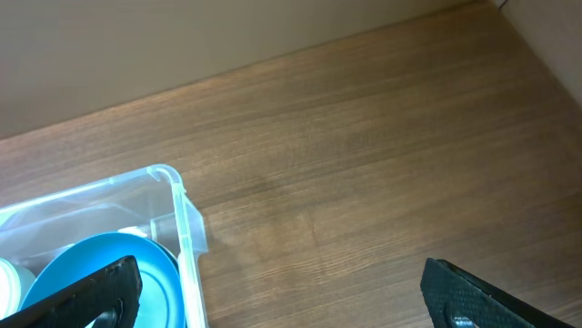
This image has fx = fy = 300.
### The blue bowl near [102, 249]: still ahead of the fingertips after they advance 5.7 inches in the direction they face?
[A] No
[B] Yes
[B] Yes

### How far to go forward till I'm level with the container near [136, 203]?
[A] 9.6 inches
[B] 5.1 inches
[C] 2.8 inches
[D] 1.5 inches
[A] 9.6 inches

### gripper to the container near [136, 203]: go left or go right?
[A] right
[B] left
[B] left

### How much left-right adjustment before the fingers are lined up with the blue bowl?
[A] 9.3 inches to the left
[B] 9.3 inches to the right
[A] 9.3 inches to the left

